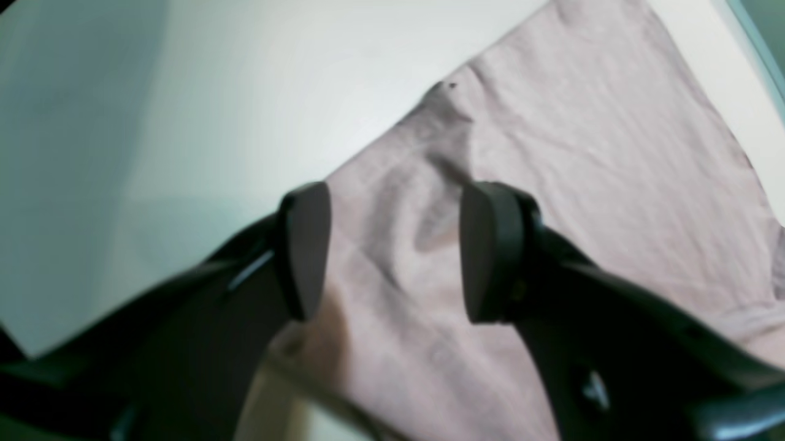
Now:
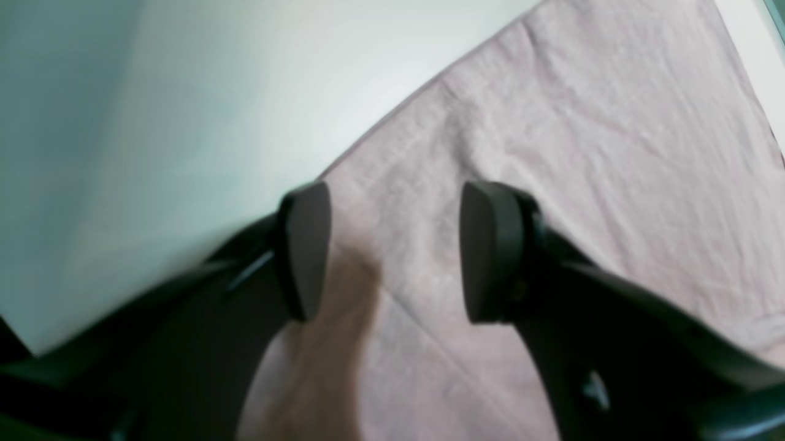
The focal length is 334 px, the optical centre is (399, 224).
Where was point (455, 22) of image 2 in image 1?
[413, 71]
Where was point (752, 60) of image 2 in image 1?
[693, 75]
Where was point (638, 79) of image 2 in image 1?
[581, 103]
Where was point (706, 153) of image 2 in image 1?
[652, 162]
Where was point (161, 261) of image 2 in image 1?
hidden
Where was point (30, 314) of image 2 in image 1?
hidden
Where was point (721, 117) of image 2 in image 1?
[665, 129]
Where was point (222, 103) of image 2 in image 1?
[226, 151]
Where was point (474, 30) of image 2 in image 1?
[430, 76]
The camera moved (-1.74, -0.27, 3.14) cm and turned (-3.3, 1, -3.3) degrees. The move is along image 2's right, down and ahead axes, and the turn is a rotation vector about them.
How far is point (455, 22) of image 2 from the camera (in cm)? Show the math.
Match in image 1: (413, 71)
Lens distortion: small
Without the rotation = (413, 71) rotated by (3.3, -1, 3.3) degrees = (417, 48)
Disparity in x = 417 - 455 = -38 px
Pixels from centre = 417 - 399 = 18 px
Depth = (focal length · move right - pixels from centre · move ahead) / disparity = (334 · (-1.74) - 18 · 3.14) / (-38) = (-581.16 - 56.52) / (-38) = -637.68 / (-38) = 16.8 cm
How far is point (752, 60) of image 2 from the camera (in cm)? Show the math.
Match in image 1: (693, 75)
Lens distortion: too large to triangulate
Depth ≈ 26.9 cm
